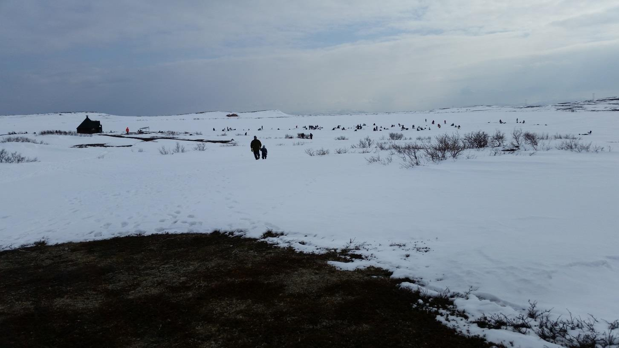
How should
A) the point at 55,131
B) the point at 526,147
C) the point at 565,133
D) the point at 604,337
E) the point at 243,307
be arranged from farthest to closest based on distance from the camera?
the point at 55,131 → the point at 565,133 → the point at 526,147 → the point at 243,307 → the point at 604,337

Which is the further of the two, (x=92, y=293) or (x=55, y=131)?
(x=55, y=131)

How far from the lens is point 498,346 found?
2.99 metres

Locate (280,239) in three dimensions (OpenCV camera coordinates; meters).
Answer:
(-0.51, 1.17, 6.24)

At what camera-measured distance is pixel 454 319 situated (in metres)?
3.45

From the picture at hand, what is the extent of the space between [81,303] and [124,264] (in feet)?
4.43

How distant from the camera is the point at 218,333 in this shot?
3279 millimetres

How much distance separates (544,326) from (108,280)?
16.6ft

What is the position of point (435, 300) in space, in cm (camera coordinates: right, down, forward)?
(138, 140, 385)

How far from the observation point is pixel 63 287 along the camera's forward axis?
4465mm

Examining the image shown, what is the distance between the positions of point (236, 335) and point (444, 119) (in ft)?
178

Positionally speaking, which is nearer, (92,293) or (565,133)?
(92,293)

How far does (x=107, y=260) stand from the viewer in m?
5.51

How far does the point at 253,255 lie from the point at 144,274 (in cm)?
155

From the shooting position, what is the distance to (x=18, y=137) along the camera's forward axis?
32.2m

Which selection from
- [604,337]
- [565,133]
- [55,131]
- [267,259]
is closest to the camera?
[604,337]

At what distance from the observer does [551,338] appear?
9.94 feet

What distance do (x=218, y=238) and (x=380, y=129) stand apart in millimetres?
35125

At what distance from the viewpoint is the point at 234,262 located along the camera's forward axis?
5.23 metres

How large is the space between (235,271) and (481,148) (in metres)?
14.4

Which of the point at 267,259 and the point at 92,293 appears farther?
the point at 267,259

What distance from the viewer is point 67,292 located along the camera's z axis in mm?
4293

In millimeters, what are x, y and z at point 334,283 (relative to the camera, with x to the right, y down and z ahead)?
(304, 1356, 4340)
